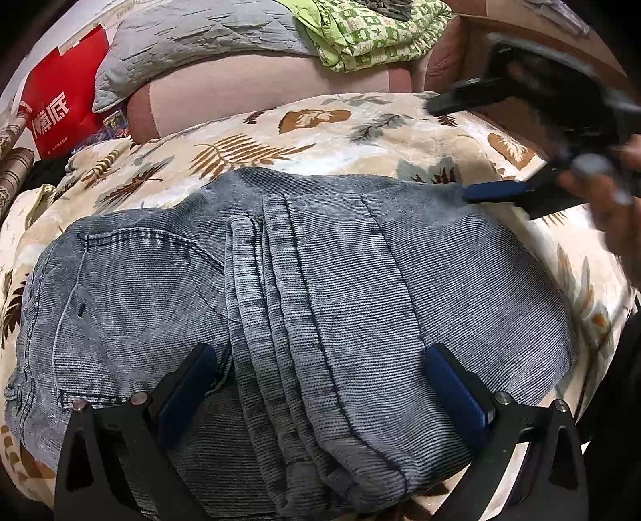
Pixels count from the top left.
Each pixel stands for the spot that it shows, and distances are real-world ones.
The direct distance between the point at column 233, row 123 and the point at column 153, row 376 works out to 454 millimetres.
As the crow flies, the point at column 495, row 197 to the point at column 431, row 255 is 103 millimetres.
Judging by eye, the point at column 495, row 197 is 158 millimetres from the camera.
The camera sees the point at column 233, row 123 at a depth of 384 millimetres.
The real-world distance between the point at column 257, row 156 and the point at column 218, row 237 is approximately 170 millimetres.
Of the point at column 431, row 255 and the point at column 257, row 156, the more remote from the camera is the point at column 257, row 156.
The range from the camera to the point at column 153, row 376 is 93 millimetres.
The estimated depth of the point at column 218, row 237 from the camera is 148 millimetres.
